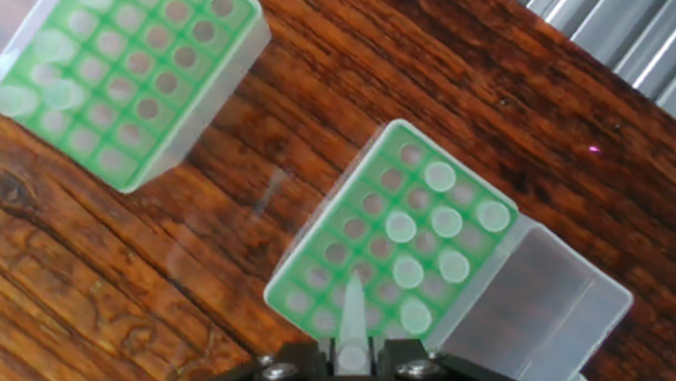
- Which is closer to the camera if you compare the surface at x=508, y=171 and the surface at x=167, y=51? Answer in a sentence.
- When the surface at x=508, y=171 and the surface at x=167, y=51 are compared by distance to the camera, the closer is the surface at x=167, y=51.
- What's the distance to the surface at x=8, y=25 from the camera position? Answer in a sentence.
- In camera coordinates, the surface at x=8, y=25 has a depth of 45.6 centimeters.
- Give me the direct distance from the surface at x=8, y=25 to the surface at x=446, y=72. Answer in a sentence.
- As the crow flies, the surface at x=8, y=25 to the surface at x=446, y=72 is 28.7 centimeters.
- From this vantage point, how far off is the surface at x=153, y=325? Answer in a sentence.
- Looking through the camera, the surface at x=153, y=325 is about 53.8 centimeters away.
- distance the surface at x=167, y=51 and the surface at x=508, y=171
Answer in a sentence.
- The 3D distance between the surface at x=167, y=51 and the surface at x=508, y=171 comes to 26.3 centimeters.
